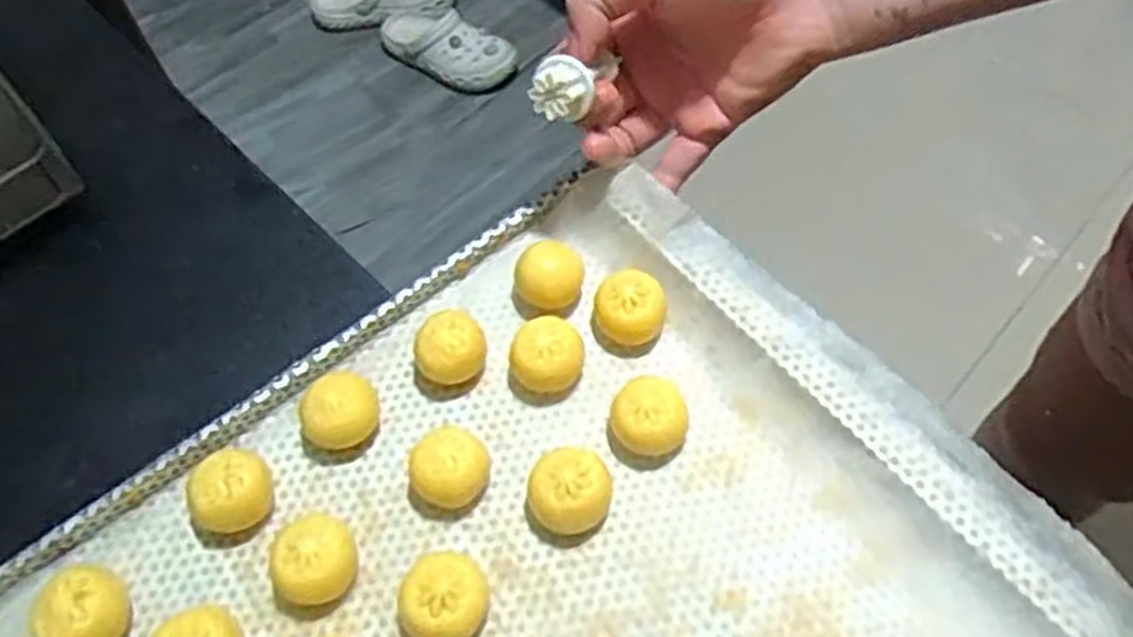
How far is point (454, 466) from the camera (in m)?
0.315
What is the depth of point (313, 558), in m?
0.296
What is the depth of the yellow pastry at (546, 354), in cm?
35.1
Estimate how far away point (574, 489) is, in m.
0.308
